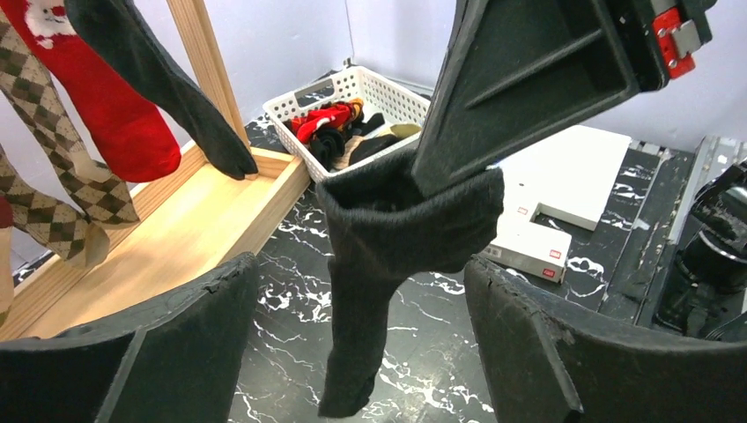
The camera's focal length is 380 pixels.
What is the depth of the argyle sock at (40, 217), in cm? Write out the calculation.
Real span ≈ 4.7 cm
Edge pixels: (28, 233), (55, 199)
Span in the image = √((55 - 28)² + (233 - 199)²) = 43 px
Distance from the camera = focal length · real span / span in the image = 380 · 4.7 / 43 = 41.5 cm
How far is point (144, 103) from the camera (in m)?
0.42
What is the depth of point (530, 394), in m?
0.09
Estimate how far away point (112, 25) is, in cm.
27.6
